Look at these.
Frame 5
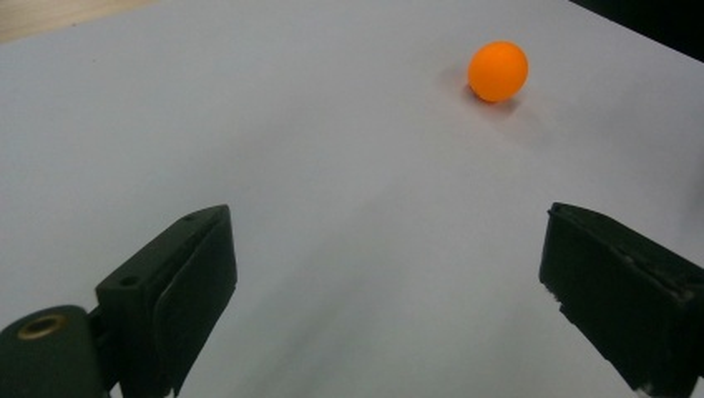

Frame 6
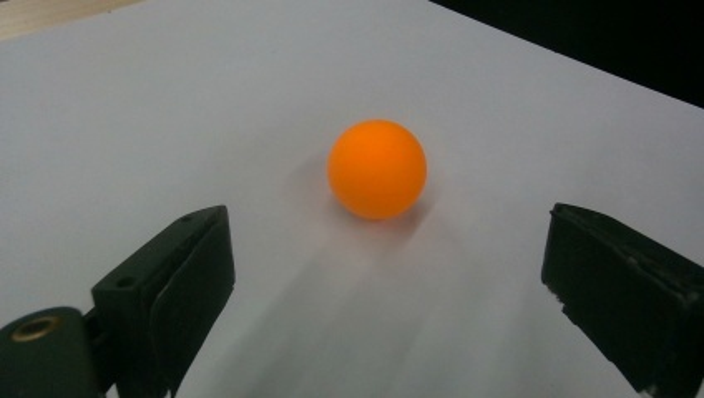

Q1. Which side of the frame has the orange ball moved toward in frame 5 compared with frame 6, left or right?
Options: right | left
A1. right

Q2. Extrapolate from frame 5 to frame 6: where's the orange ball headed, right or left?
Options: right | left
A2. left

